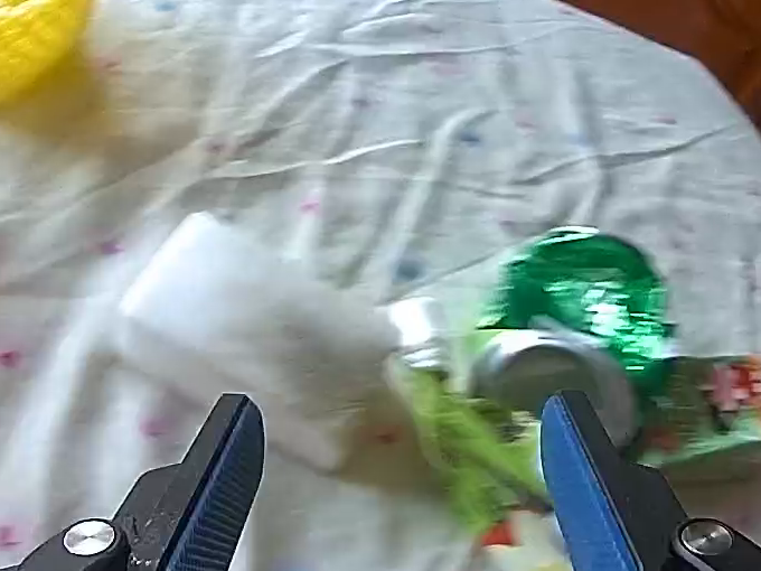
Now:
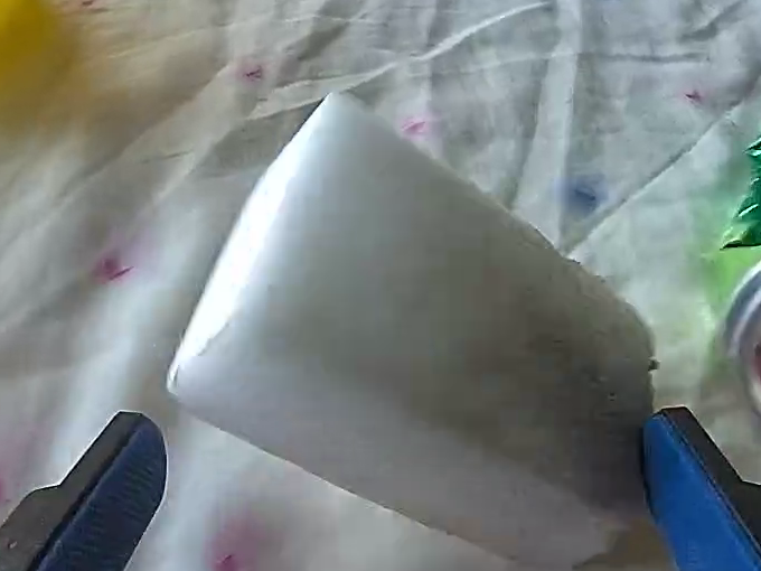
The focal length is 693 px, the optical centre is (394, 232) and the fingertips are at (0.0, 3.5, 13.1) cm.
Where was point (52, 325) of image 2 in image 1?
[64, 272]
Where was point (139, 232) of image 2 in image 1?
[127, 231]
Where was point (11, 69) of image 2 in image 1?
[52, 98]
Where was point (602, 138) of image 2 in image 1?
[432, 238]
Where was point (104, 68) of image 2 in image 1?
[117, 118]
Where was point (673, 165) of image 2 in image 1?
[475, 265]
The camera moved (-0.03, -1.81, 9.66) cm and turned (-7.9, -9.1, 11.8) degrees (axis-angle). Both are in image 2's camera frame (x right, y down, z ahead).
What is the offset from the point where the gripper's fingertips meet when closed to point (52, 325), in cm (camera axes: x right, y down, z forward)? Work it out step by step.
Match in image 1: (64, 272)
Lens distortion: noticeable, but triangulation still works here
Without the rotation = (64, 272) rotated by (7.9, 9.1, -11.8) degrees = (195, 229)
Parallax in x = 195 - 52 = 143 px
Pixels from centre = 195 - 394 = -199 px
Depth = (focal length × move right - pixels from centre × move ahead) / parallax = (693 × (-0.03) - (-199) × 9.66) / 143 = (-20.79 - (-1922.34)) / 143 = 1901.55 / 143 = 13.3 cm
Right of the camera ≈ -7.3 cm
Down from the camera ≈ 2.0 cm
Offset = (right, down, depth) - fingertips = (-7.3, 2.0, 13.3) - (0.0, 3.5, 13.1) = (-7.3, -1.5, 0.2) cm
Would closing now pinch that exact spot? no
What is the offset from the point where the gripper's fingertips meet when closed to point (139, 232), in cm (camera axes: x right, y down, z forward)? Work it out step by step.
Match in image 1: (127, 231)
Lens distortion: small
Without the rotation = (127, 231) rotated by (7.9, 9.1, -11.8) degrees = (241, 179)
Parallax in x = 241 - 139 = 102 px
Pixels from centre = 241 - 394 = -153 px
Depth = (focal length × move right - pixels from centre × move ahead) / parallax = (693 × (-0.03) - (-153) × 9.66) / 102 = (-20.79 - (-1477.98)) / 102 = 1457.19 / 102 = 14.3 cm
Right of the camera ≈ -5.5 cm
Down from the camera ≈ 0.0 cm
Offset = (right, down, depth) - fingertips = (-5.5, 0.0, 14.3) - (0.0, 3.5, 13.1) = (-5.5, -3.5, 1.2) cm
Would closing now pinch that exact spot? no
